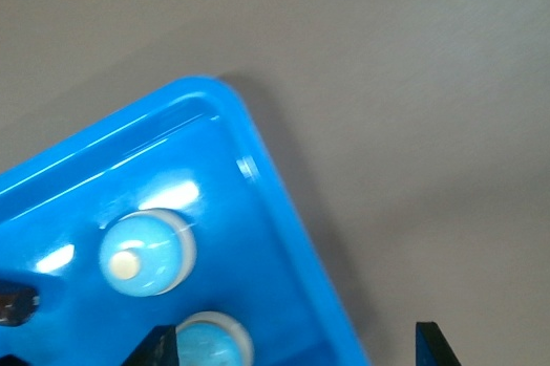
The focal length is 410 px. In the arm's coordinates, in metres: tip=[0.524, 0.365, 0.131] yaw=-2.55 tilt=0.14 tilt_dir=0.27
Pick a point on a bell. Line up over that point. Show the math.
Bell: at (207, 358)
Going straight down, the gripper lands at: (330, 250)
Offset right in the image ≈ -0.082 m
Offset up in the image ≈ -0.068 m
Image right, in the arm's axes = (cos(yaw), sin(yaw)) = (cos(-2.55), sin(-2.55)) = (-0.830, -0.558)
Image up, in the arm's axes = (-sin(yaw), cos(yaw)) = (0.558, -0.830)
Move = offset right × image right + offset up × image up = -0.082 × (-0.830, -0.558) + (-0.068) × (0.558, -0.830) = (0.030, 0.102) m
New position = tip + move = (0.524, 0.365) + (0.030, 0.102) = (0.554, 0.467) m
Length of the move = √(0.030² + 0.102²) = 0.106 m
Lined up before the move (within 0.02 m)? 0.106 ≥ 0.02, so no
